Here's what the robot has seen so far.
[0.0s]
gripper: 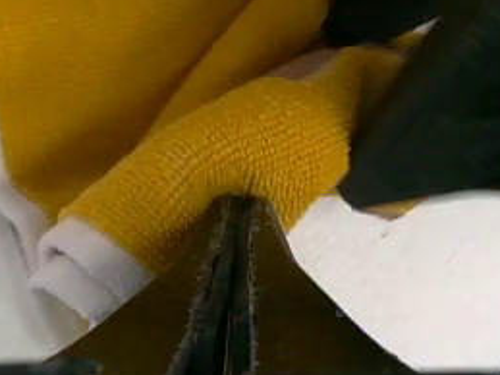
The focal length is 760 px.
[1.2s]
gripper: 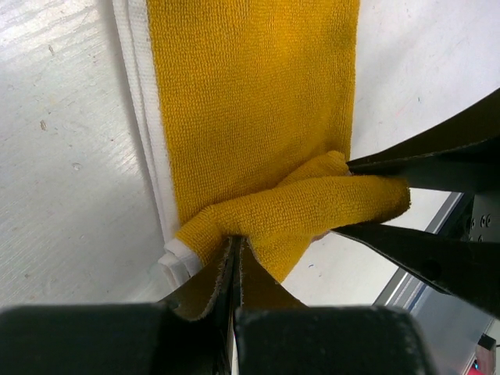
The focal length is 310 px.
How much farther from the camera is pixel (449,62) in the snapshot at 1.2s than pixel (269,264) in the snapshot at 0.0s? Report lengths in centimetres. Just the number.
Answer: 18.3
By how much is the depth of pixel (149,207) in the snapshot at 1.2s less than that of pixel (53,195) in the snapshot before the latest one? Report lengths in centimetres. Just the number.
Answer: 3.8
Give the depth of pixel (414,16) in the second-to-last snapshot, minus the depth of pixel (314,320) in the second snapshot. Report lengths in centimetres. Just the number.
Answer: 15.7
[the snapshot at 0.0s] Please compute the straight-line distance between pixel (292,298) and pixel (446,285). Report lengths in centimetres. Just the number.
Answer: 20.8
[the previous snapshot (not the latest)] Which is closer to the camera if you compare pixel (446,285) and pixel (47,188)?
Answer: pixel (47,188)
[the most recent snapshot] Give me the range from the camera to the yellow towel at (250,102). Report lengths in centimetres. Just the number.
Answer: 14.6
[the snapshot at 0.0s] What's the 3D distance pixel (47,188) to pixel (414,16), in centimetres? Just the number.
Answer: 10.1
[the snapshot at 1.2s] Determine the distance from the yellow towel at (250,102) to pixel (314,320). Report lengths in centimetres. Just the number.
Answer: 12.6
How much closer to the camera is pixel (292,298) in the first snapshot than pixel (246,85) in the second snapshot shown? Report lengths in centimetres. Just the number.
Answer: 4.6
